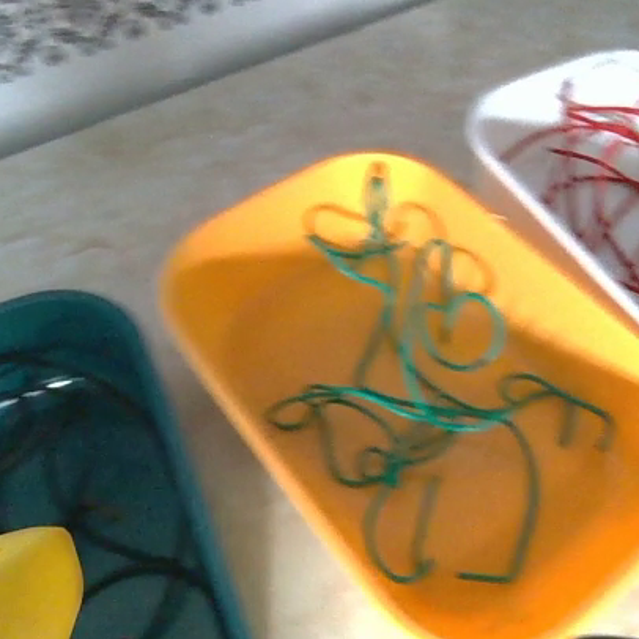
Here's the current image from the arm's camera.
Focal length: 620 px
At full length, the orange bin at x=268, y=321 measures close to 24.1 centimetres.
In the comparison between the teal bin at x=60, y=436 and the white plastic tub, the closer to the camera is the teal bin.
